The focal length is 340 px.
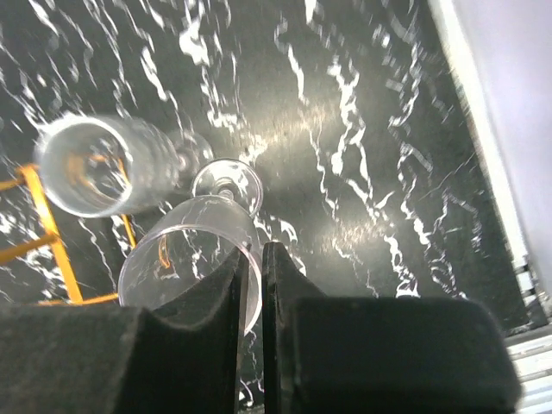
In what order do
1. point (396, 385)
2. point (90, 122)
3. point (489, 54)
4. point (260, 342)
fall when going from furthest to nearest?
point (260, 342) > point (489, 54) > point (90, 122) > point (396, 385)

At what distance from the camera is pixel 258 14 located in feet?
1.12

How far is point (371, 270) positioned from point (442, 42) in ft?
0.80

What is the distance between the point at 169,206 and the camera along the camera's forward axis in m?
0.38

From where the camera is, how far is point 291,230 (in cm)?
37.4

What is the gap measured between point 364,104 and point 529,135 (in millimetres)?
156

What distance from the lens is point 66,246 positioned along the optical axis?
0.39 metres

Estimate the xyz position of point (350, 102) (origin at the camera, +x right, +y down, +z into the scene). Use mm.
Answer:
(76, -111, 349)

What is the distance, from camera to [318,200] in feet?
1.21

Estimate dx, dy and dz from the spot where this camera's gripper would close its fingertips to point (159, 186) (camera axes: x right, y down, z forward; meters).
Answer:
(-0.069, -0.032, 0.076)

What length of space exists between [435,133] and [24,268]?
492 mm

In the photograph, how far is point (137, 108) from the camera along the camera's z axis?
364mm

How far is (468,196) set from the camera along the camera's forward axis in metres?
0.36

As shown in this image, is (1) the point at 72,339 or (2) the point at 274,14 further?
(2) the point at 274,14

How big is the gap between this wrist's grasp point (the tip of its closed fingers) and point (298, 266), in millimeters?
237

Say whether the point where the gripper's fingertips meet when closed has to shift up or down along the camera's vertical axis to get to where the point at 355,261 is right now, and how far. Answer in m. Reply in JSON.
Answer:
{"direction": "down", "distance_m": 0.040}

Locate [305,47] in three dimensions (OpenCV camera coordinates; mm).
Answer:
(30, -165, 344)

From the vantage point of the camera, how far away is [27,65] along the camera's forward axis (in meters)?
0.36

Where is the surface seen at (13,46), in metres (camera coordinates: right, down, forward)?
(-0.284, -0.177, 0.363)

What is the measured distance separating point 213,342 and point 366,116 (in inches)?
12.97

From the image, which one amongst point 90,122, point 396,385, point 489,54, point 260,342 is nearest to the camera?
point 396,385

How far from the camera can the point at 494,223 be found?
0.36 metres

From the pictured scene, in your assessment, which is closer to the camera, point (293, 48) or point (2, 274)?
point (293, 48)

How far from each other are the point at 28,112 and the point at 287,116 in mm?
288

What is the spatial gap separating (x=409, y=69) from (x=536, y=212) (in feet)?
0.64

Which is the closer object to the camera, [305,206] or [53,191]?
[53,191]

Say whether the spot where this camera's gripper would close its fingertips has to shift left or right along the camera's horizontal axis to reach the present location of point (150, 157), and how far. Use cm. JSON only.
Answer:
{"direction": "left", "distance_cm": 7.0}
